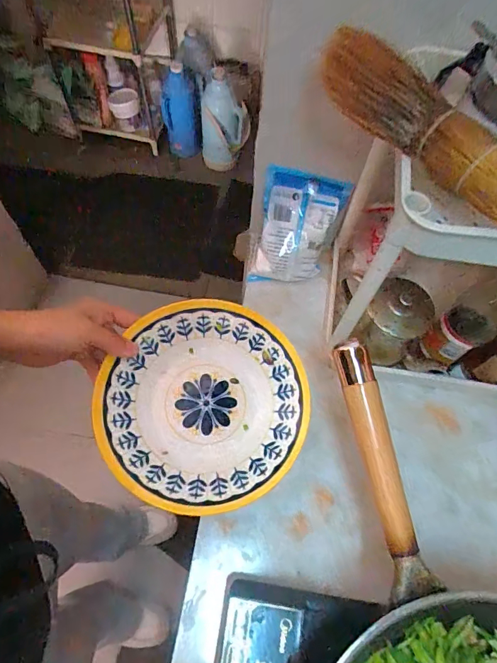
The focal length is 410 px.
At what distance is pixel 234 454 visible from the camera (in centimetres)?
38.6

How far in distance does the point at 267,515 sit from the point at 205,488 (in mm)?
160

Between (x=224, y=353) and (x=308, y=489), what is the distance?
21.1 cm

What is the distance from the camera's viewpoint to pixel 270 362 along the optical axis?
16.17 inches

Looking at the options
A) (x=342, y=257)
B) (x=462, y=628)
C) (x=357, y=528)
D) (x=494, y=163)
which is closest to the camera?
(x=494, y=163)

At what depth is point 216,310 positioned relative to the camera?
417mm

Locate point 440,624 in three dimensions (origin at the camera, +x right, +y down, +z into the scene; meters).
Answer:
(0.172, 0.261, 0.362)

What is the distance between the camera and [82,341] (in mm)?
361

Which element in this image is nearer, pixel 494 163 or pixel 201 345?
pixel 494 163

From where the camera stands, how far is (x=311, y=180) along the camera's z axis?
0.545 meters

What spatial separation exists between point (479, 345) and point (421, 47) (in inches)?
12.84

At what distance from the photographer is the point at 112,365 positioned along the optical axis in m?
0.382

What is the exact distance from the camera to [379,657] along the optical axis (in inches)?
14.11

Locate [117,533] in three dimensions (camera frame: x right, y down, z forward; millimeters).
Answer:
(-307, 475, 953)

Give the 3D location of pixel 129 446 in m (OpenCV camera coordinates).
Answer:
(-0.108, 0.104, 0.367)

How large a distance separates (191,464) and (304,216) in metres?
0.370

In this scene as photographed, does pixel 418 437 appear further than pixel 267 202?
No

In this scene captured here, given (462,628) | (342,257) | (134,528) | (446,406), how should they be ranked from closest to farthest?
(462,628), (446,406), (342,257), (134,528)

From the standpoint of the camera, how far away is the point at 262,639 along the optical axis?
388 mm

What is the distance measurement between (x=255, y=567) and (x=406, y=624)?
0.547ft

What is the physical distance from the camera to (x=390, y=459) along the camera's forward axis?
362 millimetres

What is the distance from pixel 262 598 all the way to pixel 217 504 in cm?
13.5

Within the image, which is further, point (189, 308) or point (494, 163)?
point (189, 308)
